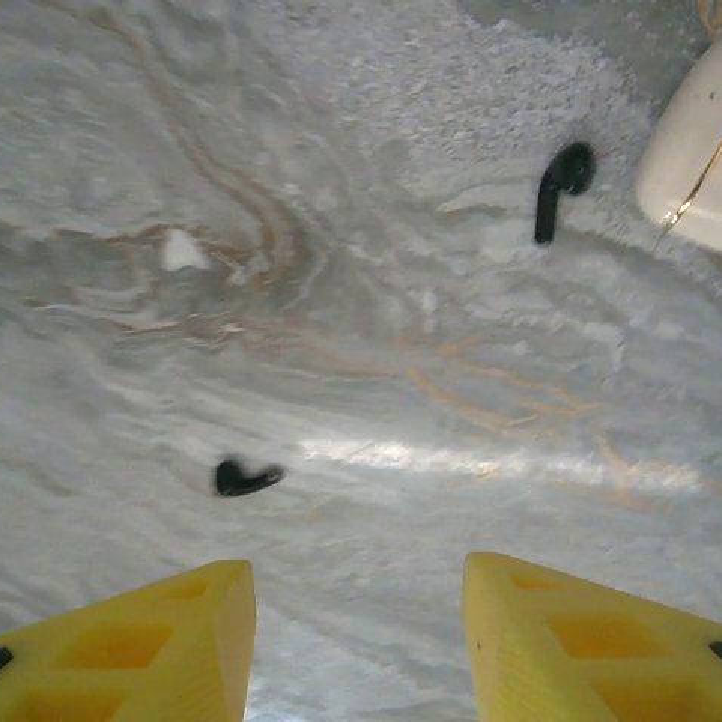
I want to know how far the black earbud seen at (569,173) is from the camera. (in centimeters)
around 17.9 centimetres
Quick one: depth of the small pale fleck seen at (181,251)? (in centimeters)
around 24.3 centimetres
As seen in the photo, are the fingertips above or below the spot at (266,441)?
below
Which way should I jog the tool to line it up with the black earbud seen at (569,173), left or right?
right
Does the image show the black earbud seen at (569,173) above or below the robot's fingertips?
above
